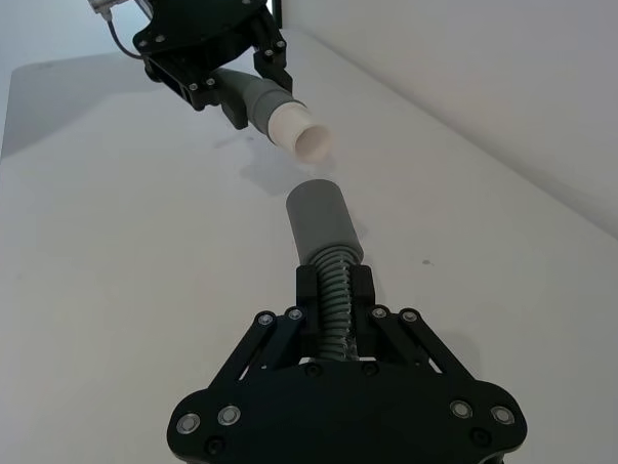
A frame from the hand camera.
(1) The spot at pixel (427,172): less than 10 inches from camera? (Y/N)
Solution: N.
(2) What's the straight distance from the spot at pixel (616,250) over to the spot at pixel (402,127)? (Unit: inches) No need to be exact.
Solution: Roughly 10 inches.
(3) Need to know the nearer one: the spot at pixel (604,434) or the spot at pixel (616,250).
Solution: The spot at pixel (604,434).
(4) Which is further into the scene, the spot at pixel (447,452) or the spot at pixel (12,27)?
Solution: The spot at pixel (12,27).
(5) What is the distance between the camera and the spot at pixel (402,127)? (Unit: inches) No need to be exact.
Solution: Roughly 18 inches.
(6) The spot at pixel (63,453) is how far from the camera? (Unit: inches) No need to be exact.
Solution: Roughly 8 inches.
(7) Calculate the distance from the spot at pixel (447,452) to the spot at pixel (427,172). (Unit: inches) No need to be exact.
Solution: Roughly 13 inches.
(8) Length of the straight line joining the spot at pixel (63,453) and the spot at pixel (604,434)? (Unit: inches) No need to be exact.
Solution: Roughly 11 inches.
